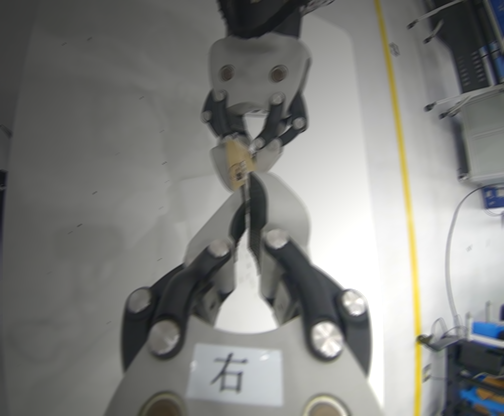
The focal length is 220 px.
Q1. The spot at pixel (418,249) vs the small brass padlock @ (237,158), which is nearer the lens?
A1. The small brass padlock @ (237,158)

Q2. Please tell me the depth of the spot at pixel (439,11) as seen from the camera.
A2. 220.1 centimetres

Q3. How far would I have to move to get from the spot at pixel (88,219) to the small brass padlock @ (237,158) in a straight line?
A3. 21.9 centimetres

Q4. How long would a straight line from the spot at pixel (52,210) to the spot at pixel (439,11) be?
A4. 388.6 centimetres

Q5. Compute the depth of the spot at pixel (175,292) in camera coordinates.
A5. 7.4 centimetres

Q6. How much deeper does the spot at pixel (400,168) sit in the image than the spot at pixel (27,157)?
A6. 163.2 centimetres

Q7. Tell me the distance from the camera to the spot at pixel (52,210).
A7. 23.5 centimetres

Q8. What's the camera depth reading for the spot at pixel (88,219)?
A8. 25.2 centimetres

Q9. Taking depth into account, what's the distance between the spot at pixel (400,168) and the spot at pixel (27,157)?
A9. 225.8 centimetres

